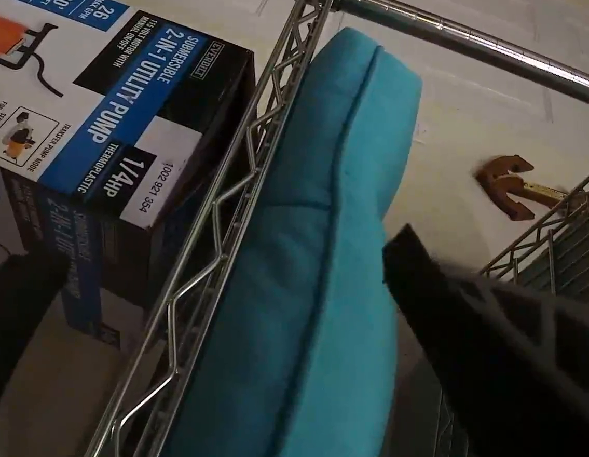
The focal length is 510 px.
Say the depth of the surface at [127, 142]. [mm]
329
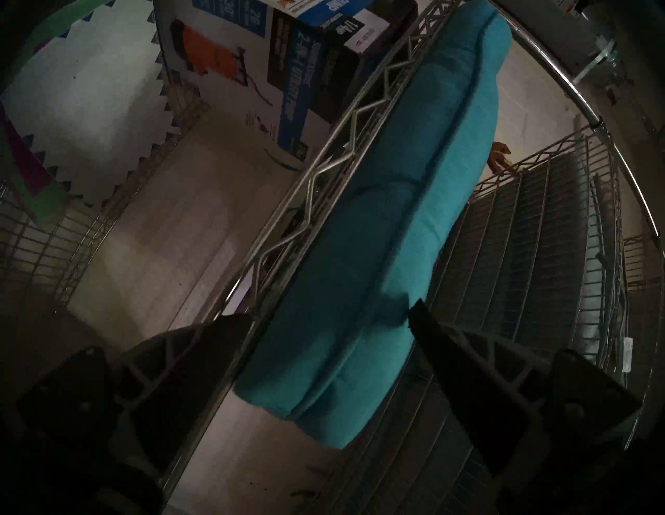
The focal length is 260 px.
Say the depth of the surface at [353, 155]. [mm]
165
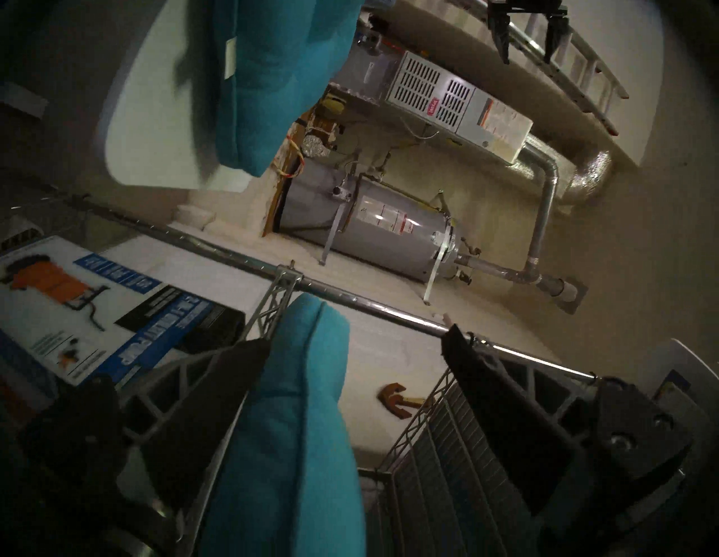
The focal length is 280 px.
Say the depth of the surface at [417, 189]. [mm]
2505
